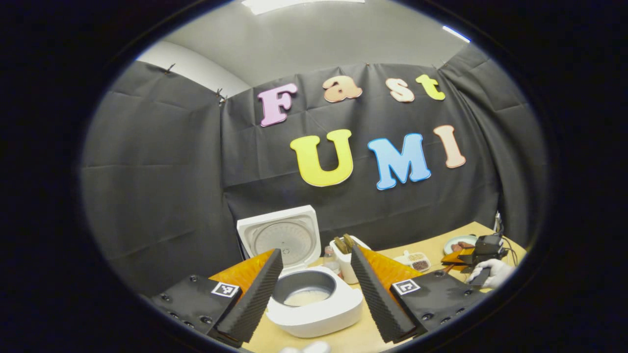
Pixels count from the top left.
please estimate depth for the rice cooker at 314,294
I'd say 45.9 centimeters.
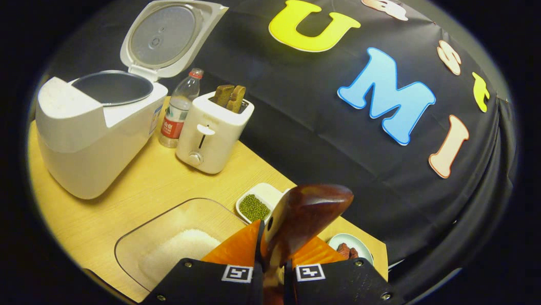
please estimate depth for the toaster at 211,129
I'd say 30.0 centimeters.
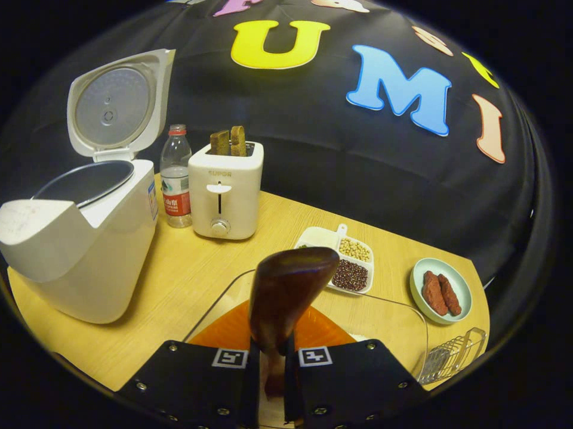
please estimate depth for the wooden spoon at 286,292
I'd say 6.2 centimeters.
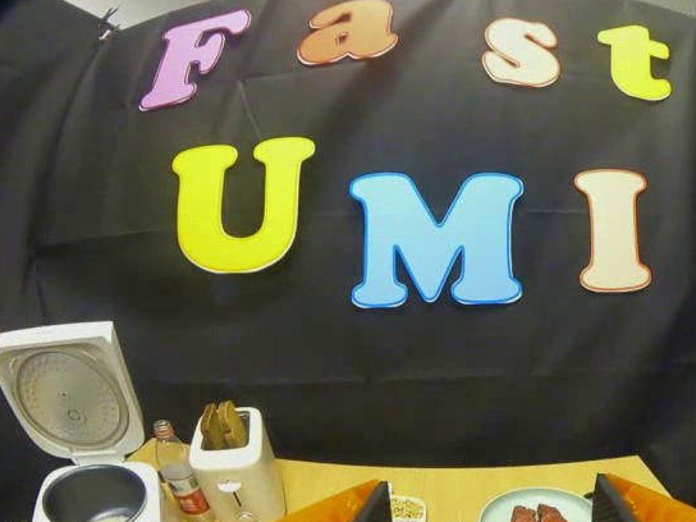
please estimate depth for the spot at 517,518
I'd say 47.2 centimeters.
